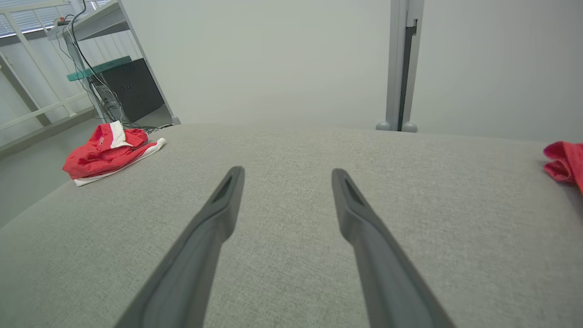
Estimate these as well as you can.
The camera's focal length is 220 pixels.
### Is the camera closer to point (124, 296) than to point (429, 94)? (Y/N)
Y

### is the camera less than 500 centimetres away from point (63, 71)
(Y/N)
Y

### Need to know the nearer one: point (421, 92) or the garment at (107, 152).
The garment at (107, 152), I think.

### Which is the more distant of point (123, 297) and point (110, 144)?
Farther: point (110, 144)

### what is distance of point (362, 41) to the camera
56.6 centimetres.

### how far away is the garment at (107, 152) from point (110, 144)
That's roughly 2.1 centimetres.

